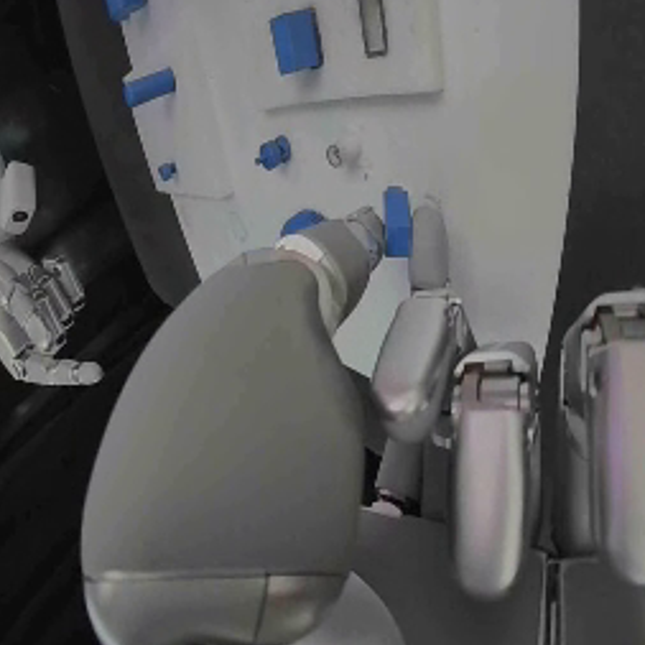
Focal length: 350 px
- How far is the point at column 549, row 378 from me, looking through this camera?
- I'd estimate 145 millimetres.
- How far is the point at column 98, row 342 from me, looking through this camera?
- I'd estimate 1148 millimetres.
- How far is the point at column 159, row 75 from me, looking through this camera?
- I'd estimate 216 millimetres.
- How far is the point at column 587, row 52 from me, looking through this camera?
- I'd estimate 76 millimetres.
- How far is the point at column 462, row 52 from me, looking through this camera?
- I'd estimate 105 millimetres.
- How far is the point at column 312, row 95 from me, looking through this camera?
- I'd estimate 157 millimetres.
